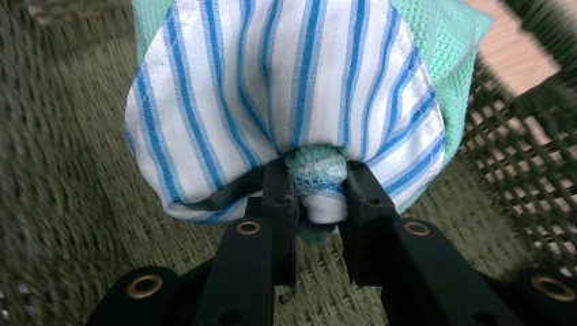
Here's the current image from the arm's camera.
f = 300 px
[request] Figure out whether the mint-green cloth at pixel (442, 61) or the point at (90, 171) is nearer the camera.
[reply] mint-green cloth at pixel (442, 61)
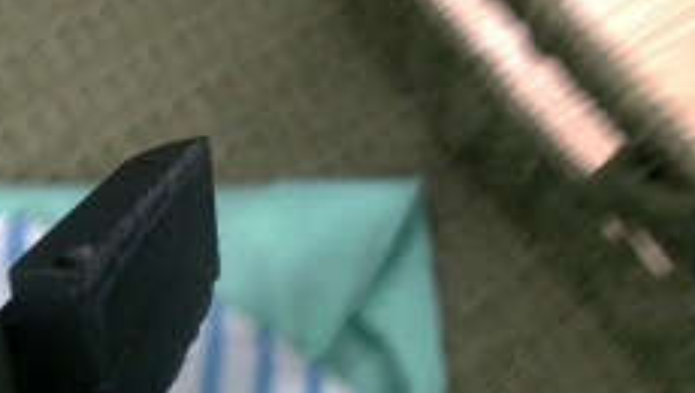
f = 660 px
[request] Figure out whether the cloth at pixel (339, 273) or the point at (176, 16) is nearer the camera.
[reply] cloth at pixel (339, 273)
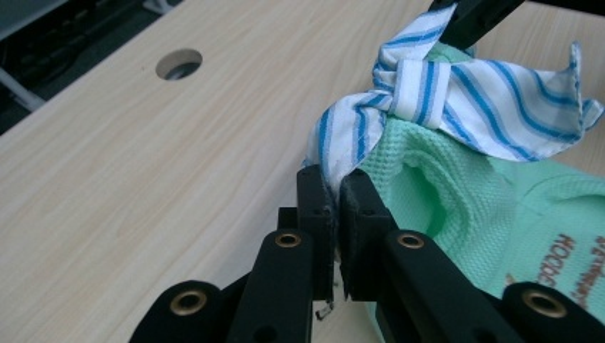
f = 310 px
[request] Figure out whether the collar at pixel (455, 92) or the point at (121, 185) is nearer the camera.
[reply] collar at pixel (455, 92)
